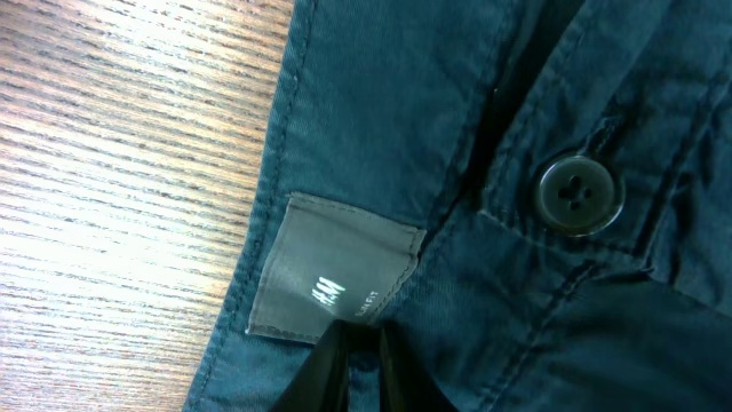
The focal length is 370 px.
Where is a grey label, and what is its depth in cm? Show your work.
Pixel: (332, 269)
Opposite edges: (266, 260), (393, 296)
Size in the image = sqrt((393 - 266)^2 + (296 - 260)^2) = 132 px
True size ≈ 3.2 cm
Distance = focal length * true size / size in the image = 370 * 3.2 / 132 = 9.0 cm
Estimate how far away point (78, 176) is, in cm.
7.7
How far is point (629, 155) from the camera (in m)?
0.076
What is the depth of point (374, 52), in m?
0.071
